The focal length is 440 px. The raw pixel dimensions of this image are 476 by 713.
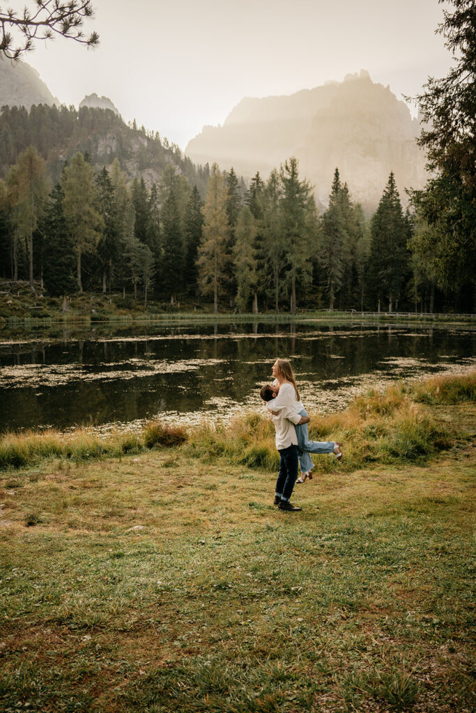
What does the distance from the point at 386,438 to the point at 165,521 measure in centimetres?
647

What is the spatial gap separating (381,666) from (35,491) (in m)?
6.72

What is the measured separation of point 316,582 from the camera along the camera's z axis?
4.52 meters

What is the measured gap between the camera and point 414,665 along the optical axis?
3236 mm

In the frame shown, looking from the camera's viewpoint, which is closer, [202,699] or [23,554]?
[202,699]

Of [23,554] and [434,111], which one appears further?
[434,111]

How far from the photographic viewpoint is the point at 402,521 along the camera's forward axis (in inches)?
241

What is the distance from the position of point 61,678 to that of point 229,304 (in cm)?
7700

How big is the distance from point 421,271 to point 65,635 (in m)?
69.9

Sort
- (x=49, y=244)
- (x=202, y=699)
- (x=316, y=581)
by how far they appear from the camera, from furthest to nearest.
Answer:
(x=49, y=244) > (x=316, y=581) > (x=202, y=699)

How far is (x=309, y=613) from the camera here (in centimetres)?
398

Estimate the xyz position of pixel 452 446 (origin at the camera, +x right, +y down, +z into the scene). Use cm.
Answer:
(516, 217, 1062)

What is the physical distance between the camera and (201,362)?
26.9 metres

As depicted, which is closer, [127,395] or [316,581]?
[316,581]

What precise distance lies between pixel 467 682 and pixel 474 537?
2691 mm

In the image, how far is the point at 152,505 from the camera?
7.31 meters

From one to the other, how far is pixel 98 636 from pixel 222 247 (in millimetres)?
68003

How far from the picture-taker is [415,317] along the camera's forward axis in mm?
62219

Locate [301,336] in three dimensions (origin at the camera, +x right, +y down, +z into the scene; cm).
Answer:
(612, -192, 4272)

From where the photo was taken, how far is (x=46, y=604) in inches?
168

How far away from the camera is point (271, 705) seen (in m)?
2.93

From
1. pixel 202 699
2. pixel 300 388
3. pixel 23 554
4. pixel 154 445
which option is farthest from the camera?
pixel 300 388

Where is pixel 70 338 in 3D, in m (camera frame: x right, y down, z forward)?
(-15.29, -1.68, 40.28)
